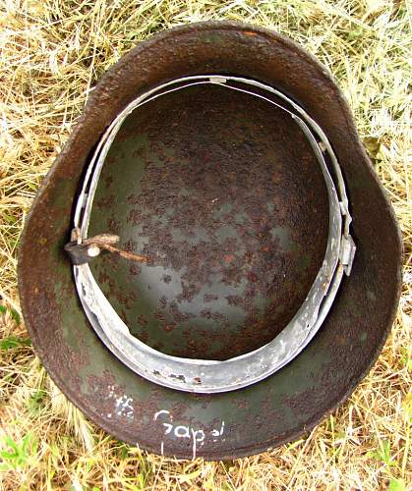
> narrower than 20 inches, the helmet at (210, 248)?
Yes
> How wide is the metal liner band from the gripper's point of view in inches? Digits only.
7.3
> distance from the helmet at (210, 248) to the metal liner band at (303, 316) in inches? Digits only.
3.2
